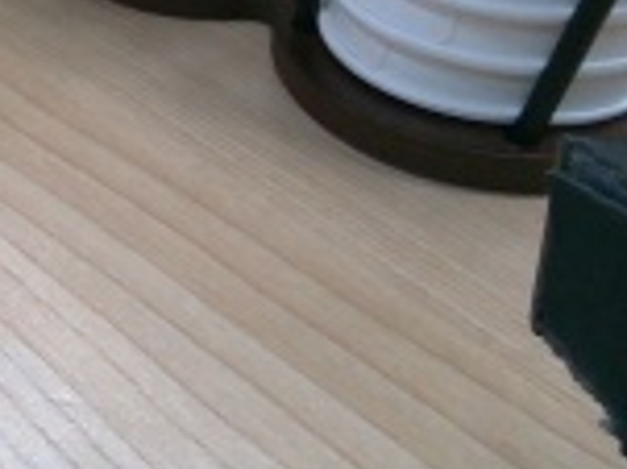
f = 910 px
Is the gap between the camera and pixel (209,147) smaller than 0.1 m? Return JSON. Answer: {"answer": false}
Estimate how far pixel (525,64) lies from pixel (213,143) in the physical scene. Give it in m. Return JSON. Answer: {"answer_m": 0.074}
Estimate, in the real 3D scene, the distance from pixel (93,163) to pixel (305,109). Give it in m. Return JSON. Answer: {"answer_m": 0.059}
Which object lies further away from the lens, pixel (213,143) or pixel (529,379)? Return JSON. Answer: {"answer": "pixel (213,143)"}
